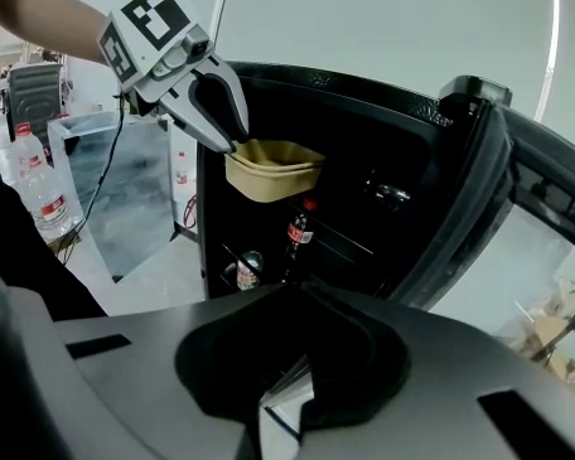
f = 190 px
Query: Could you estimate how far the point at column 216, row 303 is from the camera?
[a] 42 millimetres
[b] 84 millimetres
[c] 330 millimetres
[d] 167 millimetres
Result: [b] 84 millimetres
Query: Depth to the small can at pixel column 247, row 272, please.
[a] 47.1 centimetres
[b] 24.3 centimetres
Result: [a] 47.1 centimetres
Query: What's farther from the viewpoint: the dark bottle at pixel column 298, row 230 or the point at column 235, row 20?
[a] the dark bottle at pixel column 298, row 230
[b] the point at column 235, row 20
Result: [b] the point at column 235, row 20
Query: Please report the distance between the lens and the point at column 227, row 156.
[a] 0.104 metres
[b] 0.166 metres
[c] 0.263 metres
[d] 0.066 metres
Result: [c] 0.263 metres
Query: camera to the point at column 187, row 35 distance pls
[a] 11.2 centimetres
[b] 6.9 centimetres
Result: [a] 11.2 centimetres
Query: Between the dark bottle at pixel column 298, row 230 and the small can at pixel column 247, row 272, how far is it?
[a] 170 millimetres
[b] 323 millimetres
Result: [a] 170 millimetres
